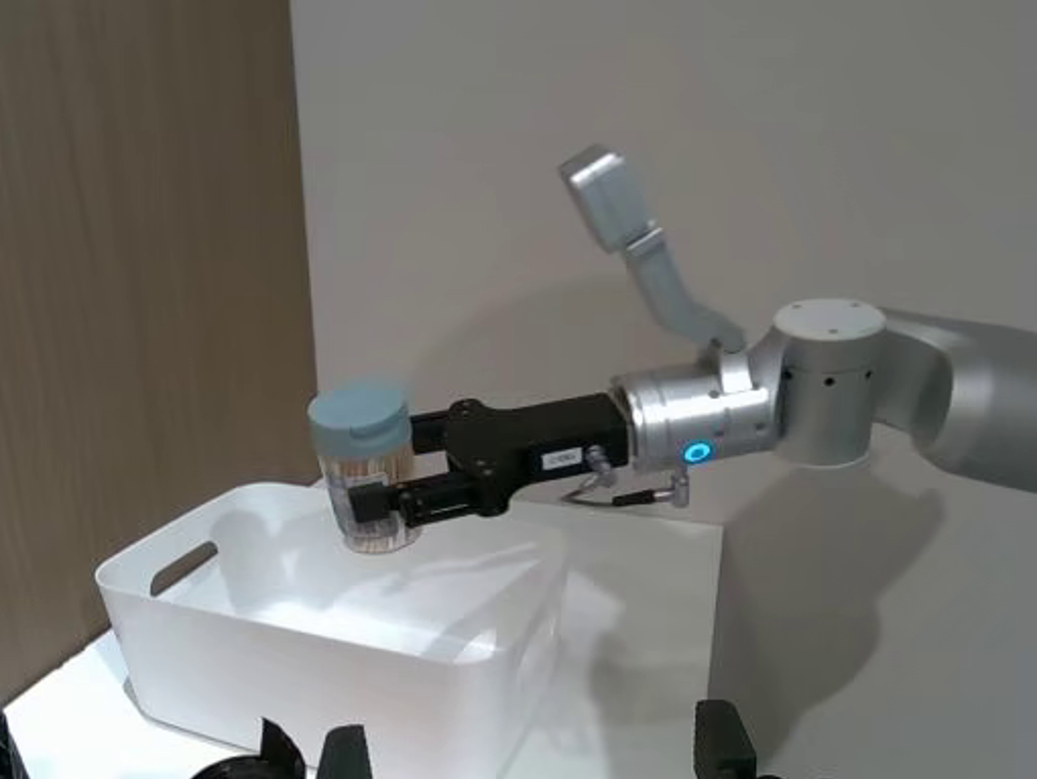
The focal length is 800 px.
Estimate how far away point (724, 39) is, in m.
0.719
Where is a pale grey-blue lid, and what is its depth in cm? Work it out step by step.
Location: (362, 417)
Edge pixels: (311, 433), (408, 409)
Size in pixels = sqrt((408 - 311)^2 + (433 - 409)^2) = 100 px
Physical size ≈ 5.0 cm
Depth = focal length * physical size / size in pixels = 800 * 5.0 / 100 = 40.0 cm
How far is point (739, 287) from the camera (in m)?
0.793
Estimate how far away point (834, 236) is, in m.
0.753
